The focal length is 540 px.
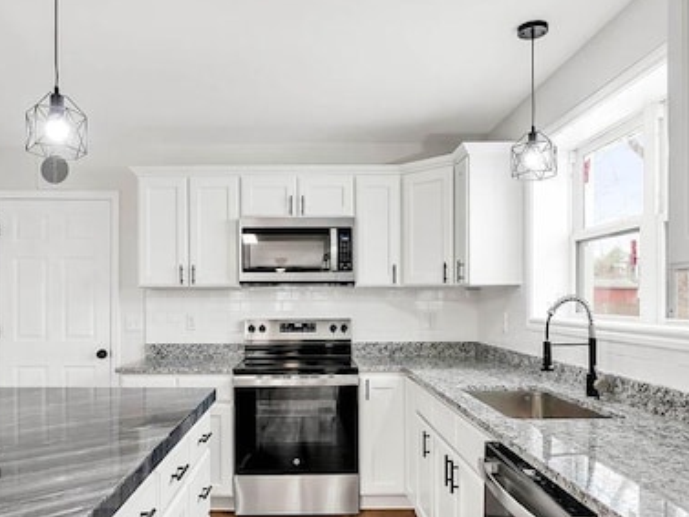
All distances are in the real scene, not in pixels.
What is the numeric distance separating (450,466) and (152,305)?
2496mm

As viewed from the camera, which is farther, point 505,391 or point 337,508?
point 337,508

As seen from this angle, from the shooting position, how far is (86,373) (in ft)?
12.4

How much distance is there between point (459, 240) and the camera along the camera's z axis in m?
3.34

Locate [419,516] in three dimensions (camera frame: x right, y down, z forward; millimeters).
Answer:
(414, 1431, 2880)

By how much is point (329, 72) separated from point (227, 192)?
45.5 inches

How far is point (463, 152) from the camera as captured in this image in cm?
328

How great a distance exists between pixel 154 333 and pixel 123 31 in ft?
6.96

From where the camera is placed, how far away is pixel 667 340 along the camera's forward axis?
1880mm

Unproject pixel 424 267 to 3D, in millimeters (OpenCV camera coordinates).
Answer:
(515, 69, 3511)

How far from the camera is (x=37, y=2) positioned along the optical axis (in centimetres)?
214

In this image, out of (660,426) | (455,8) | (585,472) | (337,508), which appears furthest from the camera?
(337,508)

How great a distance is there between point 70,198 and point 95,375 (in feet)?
4.26

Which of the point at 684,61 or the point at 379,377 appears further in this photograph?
the point at 379,377

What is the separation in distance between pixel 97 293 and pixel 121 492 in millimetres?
3116

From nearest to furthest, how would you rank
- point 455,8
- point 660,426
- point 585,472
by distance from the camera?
point 585,472
point 660,426
point 455,8

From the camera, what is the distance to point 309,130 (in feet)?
12.1

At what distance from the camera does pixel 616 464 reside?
1.32 metres

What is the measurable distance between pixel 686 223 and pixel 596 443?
2.15 feet

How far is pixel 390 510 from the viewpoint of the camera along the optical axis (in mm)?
3233

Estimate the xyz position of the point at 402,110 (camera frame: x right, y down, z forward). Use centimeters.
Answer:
(35, -88, 335)

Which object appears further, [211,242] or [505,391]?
[211,242]

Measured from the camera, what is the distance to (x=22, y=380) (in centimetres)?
375
